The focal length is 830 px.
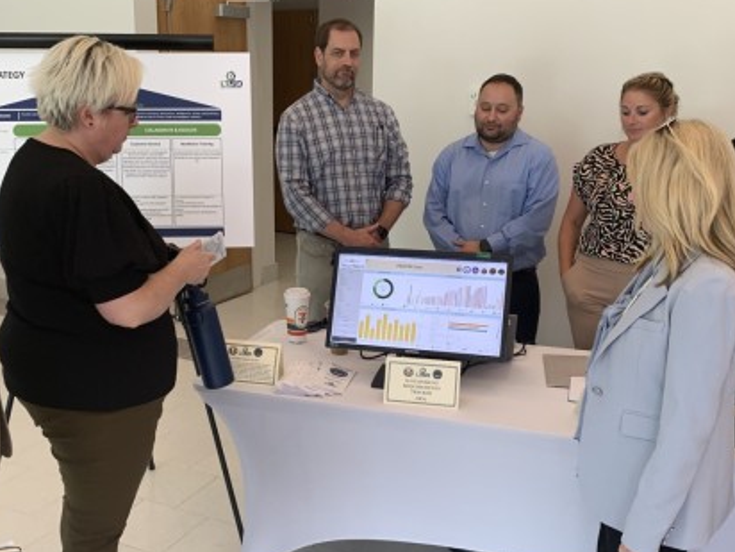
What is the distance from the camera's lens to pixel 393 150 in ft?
10.8

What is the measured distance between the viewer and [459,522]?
2.11m

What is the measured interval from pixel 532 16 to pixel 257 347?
7.81 feet

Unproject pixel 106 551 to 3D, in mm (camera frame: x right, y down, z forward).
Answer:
(-611, 642, 1884)

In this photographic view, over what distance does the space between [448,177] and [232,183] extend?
34.7 inches

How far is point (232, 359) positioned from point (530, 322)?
1.52 metres

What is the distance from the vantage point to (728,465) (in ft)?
5.13

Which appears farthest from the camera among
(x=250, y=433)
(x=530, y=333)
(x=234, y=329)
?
(x=234, y=329)

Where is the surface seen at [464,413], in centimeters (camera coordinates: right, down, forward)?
(23, 33, 198)

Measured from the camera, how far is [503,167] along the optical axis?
10.5 ft

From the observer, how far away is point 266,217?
600 centimetres

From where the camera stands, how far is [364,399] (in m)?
2.06

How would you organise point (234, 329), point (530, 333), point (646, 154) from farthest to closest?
point (234, 329)
point (530, 333)
point (646, 154)

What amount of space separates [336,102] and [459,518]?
169 centimetres

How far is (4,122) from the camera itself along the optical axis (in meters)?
2.99

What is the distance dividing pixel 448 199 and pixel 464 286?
4.14 ft

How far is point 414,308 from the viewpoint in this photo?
84.6 inches

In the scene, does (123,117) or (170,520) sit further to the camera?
(170,520)

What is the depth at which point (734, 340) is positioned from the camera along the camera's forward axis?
4.71 ft

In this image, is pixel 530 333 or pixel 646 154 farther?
pixel 530 333

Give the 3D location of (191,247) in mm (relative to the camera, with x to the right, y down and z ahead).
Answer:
(-388, -62, 1819)

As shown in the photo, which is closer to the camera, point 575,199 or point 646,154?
point 646,154

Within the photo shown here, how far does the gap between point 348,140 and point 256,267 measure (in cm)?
299
